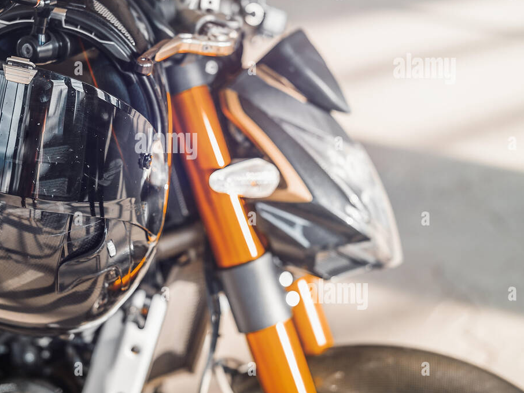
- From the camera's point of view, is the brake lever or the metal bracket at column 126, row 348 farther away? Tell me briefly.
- The metal bracket is deeper.
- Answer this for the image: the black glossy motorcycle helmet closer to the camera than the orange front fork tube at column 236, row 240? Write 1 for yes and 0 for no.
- 1
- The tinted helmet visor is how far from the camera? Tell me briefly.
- Maybe 61.3 cm.
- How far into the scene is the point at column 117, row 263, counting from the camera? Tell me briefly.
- Estimated at 67.1 cm.
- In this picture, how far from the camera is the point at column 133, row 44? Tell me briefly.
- Approximately 66.5 cm.
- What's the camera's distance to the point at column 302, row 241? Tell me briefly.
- The depth is 75.0 cm.
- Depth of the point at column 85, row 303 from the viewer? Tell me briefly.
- It's roughly 68.0 cm from the lens.
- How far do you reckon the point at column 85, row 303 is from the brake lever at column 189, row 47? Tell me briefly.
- I get 27.0 cm.
